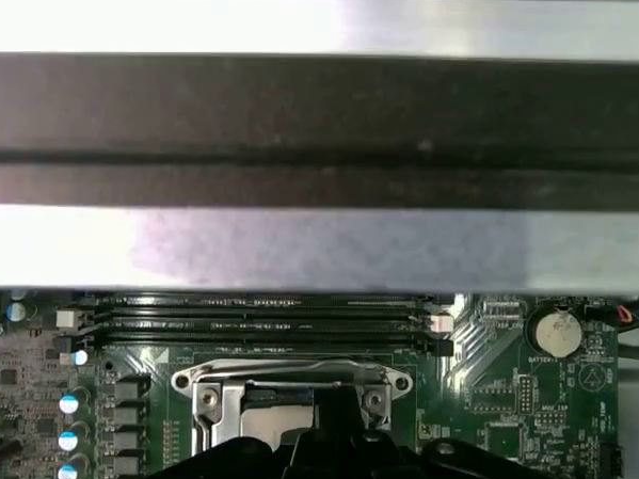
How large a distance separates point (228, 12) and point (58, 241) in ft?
0.69

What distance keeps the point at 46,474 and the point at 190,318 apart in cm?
9.1

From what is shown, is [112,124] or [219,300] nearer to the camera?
[112,124]

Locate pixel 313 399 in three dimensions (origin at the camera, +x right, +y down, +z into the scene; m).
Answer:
(-0.002, 0.060, 0.158)

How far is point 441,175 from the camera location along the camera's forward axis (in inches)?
1.29

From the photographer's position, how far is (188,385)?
7.00 inches

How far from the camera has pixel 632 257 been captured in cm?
3.3

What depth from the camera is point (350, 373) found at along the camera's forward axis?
0.18m

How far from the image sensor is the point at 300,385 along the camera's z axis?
17.7 centimetres

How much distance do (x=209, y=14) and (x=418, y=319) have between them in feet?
0.57

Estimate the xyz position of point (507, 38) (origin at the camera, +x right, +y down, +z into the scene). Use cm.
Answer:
(9.3, -10.0, 21.1)

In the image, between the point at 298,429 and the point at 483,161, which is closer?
the point at 483,161

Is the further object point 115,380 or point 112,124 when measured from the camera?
point 115,380

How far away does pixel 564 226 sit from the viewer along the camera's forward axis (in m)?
0.03

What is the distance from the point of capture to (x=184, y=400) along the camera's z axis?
0.18m

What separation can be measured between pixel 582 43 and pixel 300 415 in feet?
0.73

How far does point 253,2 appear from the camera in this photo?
0.21 meters

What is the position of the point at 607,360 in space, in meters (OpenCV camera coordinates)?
(0.127, 0.053, 0.186)

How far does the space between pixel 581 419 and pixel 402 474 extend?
0.14 metres

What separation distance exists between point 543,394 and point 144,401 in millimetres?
173

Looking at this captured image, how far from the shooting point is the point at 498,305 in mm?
185

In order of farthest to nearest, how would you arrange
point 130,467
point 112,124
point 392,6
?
point 392,6 > point 130,467 > point 112,124

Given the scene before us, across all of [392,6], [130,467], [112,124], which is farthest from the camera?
[392,6]
